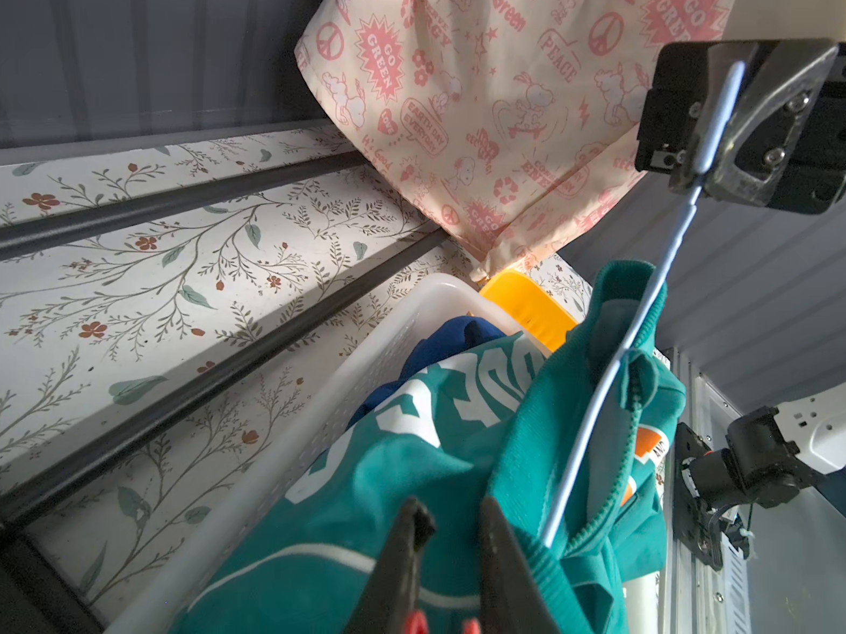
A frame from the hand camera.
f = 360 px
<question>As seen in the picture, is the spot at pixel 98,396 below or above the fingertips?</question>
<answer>Above</answer>
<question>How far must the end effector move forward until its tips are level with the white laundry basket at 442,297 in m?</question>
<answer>0.243 metres</answer>
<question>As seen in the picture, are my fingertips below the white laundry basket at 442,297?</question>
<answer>Yes</answer>
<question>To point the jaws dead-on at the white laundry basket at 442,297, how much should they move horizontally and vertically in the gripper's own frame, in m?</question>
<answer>Left: 0.004 metres, down: 0.052 metres</answer>
